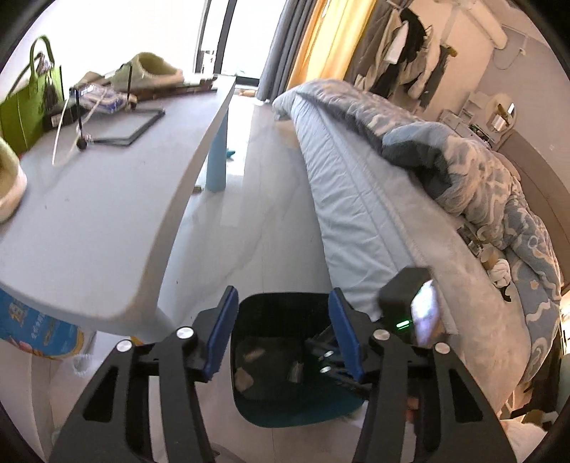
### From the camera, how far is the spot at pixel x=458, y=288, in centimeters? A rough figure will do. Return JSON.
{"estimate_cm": 24}

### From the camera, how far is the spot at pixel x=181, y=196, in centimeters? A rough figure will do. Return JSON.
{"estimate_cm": 22}

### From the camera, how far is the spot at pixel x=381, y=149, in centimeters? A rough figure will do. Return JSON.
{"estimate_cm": 44}

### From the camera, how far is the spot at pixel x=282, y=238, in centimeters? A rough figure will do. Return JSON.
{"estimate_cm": 80}

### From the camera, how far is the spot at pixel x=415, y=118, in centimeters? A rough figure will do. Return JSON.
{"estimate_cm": 90}

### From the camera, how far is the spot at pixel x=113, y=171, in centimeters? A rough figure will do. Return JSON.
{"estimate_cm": 20}

